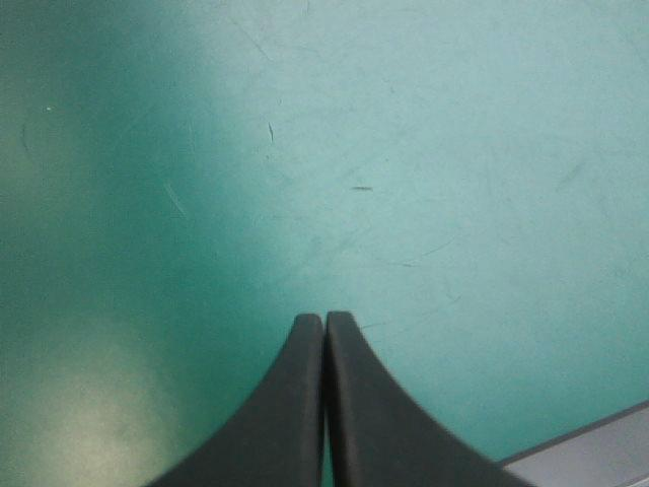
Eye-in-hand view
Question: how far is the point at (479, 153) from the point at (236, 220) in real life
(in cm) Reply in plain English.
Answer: The point at (236, 220) and the point at (479, 153) sit about 11.9 cm from each other.

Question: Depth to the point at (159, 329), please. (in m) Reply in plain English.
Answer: The camera is separated from the point at (159, 329) by 0.220 m.

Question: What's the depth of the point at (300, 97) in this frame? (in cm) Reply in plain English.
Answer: The depth of the point at (300, 97) is 24.6 cm.

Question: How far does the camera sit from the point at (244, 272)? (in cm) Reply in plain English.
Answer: Along the camera's viewing axis, the point at (244, 272) is 22.6 cm out.

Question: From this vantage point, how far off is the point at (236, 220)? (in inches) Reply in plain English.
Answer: From where the picture was taken, the point at (236, 220) is about 9.1 in away.

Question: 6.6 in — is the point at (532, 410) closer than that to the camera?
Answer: no

